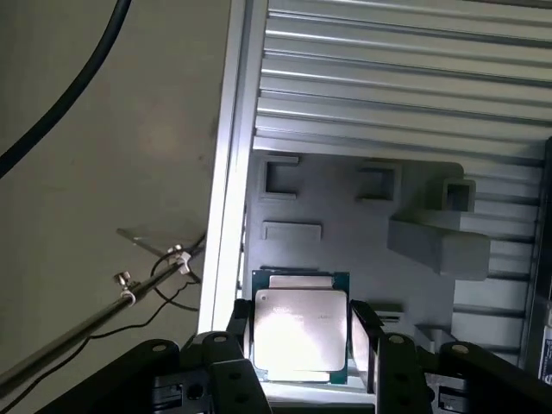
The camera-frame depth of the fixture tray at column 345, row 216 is 33.8 cm.
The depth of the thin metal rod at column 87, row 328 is 40.4 cm.
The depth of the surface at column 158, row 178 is 120.2 cm.
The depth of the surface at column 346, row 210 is 33.8 cm.
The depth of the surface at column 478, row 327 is 34.9 cm.
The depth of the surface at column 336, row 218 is 33.8 cm.
